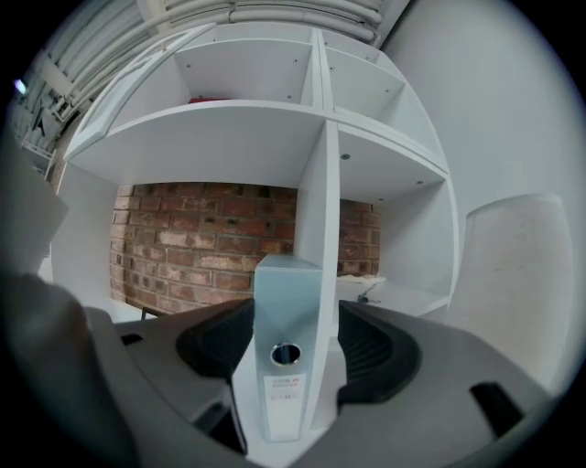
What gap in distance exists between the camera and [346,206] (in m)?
0.481

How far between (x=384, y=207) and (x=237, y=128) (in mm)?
423

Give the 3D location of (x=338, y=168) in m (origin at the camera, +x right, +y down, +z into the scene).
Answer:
(0.048, -0.072, 0.143)

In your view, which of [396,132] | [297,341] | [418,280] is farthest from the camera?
[418,280]

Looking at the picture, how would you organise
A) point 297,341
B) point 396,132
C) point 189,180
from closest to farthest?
point 297,341 → point 396,132 → point 189,180

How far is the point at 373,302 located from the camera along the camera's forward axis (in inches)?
7.47

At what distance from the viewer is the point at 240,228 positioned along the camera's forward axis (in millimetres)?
418

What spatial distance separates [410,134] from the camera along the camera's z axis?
259 mm

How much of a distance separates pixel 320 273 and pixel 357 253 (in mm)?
410

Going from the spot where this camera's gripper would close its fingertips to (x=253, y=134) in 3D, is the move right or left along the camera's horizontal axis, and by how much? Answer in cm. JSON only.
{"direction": "left", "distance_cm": 5.9}

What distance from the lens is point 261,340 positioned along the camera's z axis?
0.356ft

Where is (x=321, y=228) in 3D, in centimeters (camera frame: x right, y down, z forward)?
(2.8, -0.6, 14.7)

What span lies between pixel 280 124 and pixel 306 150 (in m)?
0.069

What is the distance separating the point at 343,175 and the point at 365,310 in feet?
0.847

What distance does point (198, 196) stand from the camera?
0.405 meters

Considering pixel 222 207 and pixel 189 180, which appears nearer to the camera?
pixel 189 180

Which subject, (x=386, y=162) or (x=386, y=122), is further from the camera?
(x=386, y=122)

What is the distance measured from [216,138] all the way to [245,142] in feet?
0.166

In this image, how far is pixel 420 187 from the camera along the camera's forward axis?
0.246 metres

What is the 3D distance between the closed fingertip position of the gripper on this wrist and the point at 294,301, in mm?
8

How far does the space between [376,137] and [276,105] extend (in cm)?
14.4

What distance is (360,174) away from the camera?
245mm

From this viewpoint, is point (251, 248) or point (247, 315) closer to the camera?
point (247, 315)

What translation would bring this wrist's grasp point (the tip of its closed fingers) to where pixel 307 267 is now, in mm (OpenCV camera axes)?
(18, -21, 22)

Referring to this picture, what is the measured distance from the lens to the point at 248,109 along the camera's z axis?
137 mm

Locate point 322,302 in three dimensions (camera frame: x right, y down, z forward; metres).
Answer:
(0.027, 0.068, 0.128)

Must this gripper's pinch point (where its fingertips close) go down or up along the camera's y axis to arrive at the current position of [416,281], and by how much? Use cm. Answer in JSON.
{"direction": "down", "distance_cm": 6.0}
